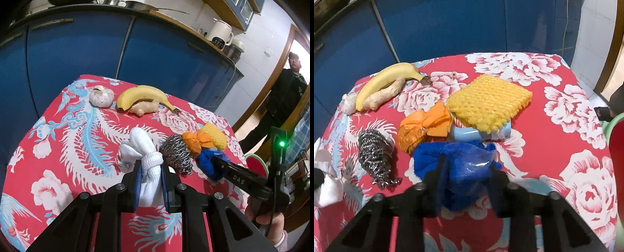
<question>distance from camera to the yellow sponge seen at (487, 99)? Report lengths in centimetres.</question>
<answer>14.8 centimeters</answer>
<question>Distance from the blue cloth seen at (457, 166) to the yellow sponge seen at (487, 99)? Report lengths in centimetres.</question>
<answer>7.8 centimeters</answer>
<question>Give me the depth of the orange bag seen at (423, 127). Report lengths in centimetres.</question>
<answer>14.3 centimeters</answer>
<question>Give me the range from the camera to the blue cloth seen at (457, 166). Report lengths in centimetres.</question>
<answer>10.4 centimeters</answer>
